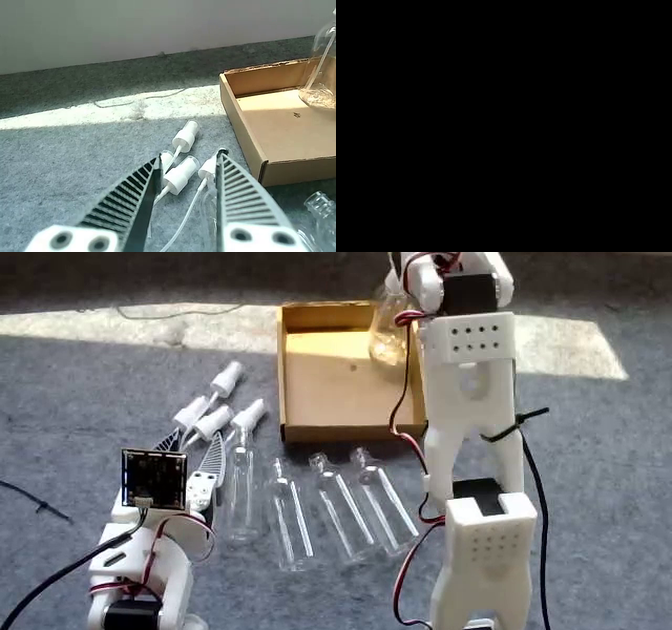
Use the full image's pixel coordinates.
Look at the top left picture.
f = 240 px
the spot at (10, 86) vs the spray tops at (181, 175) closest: the spray tops at (181, 175)
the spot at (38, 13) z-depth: 411 millimetres
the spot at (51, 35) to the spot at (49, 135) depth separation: 100 millimetres
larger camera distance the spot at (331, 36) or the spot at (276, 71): the spot at (276, 71)
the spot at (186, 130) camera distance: 279 millimetres
